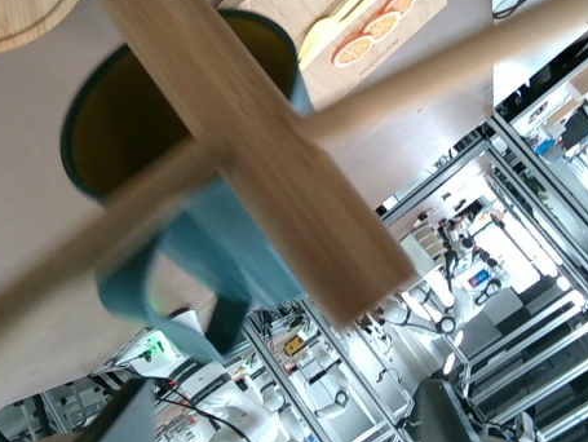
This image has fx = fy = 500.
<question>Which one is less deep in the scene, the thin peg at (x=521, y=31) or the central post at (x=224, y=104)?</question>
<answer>The thin peg.</answer>
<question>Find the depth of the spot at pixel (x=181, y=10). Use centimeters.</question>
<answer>12.4 centimeters.</answer>
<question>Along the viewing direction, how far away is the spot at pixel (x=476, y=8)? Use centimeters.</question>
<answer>79.7 centimeters.</answer>
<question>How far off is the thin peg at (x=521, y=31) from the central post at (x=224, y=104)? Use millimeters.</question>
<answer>66 millimeters.</answer>
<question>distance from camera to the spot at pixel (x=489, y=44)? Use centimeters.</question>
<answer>9.7 centimeters.</answer>
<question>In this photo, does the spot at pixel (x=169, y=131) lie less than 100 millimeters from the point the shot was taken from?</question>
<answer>No.</answer>
